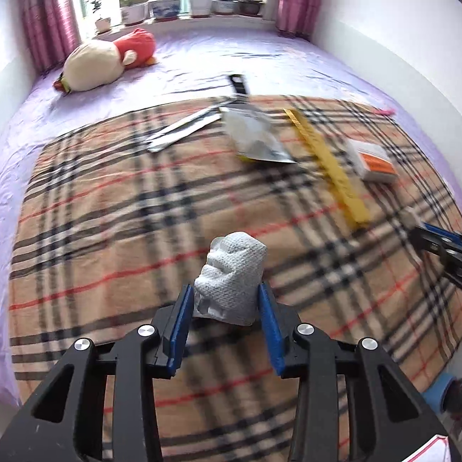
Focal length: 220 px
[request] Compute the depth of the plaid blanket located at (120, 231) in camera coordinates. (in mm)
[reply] Approximately 147 mm.
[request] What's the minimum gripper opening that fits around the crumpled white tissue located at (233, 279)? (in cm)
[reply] Around 3.4 cm, I'd say.
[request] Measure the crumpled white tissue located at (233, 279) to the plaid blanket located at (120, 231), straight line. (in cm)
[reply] 9.4 cm
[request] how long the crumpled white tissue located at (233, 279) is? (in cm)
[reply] 5.0 cm or so.
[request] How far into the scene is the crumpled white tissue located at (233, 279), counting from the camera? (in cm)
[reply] Looks like 10.7 cm.
